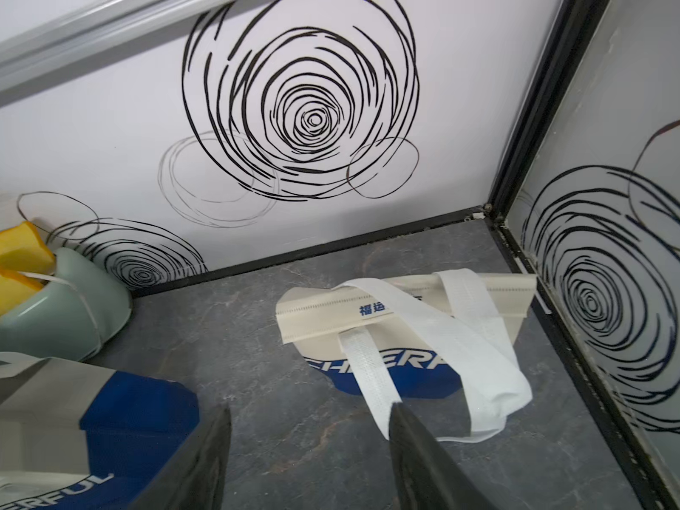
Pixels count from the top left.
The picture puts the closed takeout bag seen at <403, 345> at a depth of 28 centimeters.
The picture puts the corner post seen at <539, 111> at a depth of 42 centimeters.
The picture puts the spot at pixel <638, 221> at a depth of 35 centimeters.
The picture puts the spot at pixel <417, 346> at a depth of 28 centimeters.
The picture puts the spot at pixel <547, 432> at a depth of 39 centimeters.
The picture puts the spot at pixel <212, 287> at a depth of 58 centimeters.
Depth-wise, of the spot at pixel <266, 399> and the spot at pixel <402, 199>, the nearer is the spot at pixel <266, 399>.
